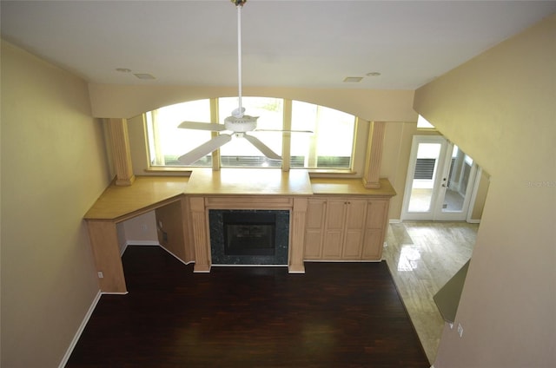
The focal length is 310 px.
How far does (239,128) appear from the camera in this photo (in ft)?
7.36

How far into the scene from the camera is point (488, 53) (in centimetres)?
289

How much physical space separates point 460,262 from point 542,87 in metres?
5.04

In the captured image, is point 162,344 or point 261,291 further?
point 261,291

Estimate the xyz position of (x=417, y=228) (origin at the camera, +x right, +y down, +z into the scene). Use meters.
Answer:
(3.40, 1.09, 7.54)

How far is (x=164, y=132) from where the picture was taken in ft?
20.1

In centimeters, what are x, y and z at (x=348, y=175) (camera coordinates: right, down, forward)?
(146, -17, 639)

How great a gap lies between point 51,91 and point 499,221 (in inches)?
202

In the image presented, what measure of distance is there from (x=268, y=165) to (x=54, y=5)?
4644mm

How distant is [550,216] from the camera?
2.18 m

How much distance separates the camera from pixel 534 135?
2.34m

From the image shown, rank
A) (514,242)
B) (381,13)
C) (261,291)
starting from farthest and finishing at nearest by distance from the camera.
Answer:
(261,291), (514,242), (381,13)

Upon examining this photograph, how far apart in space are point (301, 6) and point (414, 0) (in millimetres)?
706

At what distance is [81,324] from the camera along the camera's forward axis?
457cm

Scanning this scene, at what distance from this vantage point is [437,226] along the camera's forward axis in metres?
7.66

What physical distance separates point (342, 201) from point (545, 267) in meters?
3.64

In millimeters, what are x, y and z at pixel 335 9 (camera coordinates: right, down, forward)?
(389, -1174, 2086)

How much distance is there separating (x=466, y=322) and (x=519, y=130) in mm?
2123

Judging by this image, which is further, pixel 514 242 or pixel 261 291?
pixel 261 291

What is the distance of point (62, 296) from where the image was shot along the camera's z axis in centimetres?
410

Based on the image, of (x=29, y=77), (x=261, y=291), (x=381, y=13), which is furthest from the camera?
(x=261, y=291)

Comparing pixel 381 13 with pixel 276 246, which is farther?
pixel 276 246

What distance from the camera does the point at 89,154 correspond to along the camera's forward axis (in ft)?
16.3
